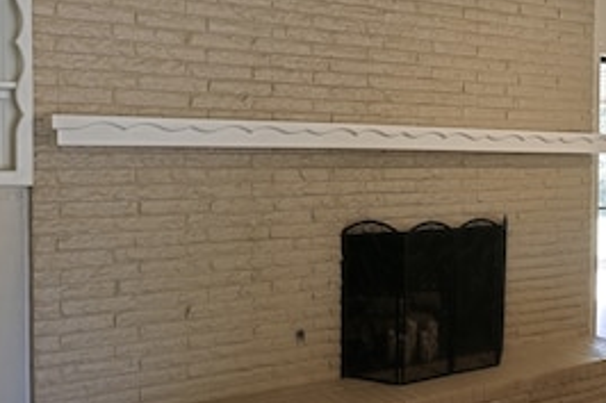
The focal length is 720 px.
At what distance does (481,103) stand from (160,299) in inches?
81.1

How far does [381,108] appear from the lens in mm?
3680

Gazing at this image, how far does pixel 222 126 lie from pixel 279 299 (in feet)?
2.88

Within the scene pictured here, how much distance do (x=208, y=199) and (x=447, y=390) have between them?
1437mm

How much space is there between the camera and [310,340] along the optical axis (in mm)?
3532

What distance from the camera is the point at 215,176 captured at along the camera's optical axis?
129 inches

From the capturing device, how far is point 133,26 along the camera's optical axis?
309cm

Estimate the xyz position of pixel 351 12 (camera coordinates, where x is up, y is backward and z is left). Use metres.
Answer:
(0.95, -3.56, -0.25)

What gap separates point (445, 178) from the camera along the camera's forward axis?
3.89m

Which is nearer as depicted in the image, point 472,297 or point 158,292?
point 158,292

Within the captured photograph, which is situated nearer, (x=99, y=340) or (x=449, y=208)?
(x=99, y=340)

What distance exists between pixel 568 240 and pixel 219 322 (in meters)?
2.27

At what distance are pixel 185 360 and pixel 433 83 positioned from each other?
1904mm

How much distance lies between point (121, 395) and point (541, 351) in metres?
2.26

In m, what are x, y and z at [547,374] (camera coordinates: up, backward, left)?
(-0.89, -3.62, -1.27)

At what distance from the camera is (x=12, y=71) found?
2910 millimetres

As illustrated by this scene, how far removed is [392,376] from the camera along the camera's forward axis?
354 centimetres

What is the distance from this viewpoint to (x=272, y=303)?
11.2 feet

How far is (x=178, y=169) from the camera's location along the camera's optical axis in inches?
126

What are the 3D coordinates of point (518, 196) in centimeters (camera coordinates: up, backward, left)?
(3, -413, -128)
